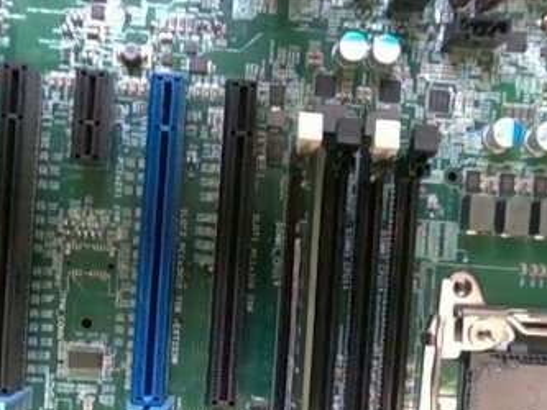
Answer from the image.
How far from the camera would you say the spot at pixel [178, 392] is? Reply in plain English.
Answer: Estimated at 180 millimetres.
How far from the camera would you say the spot at pixel [363, 330] is? Reply in plain English.
Answer: Estimated at 183 millimetres.
How far from the camera would you say the spot at pixel [452, 400] is? Reply in plain English.
Answer: Estimated at 185 millimetres.
How far from the camera would you say the spot at pixel [36, 102] is? Reply in plain English.
Answer: Estimated at 181 millimetres.
How far from the camera would you say the spot at pixel [5, 156] is? Reply in plain English.
Answer: Estimated at 173 millimetres.
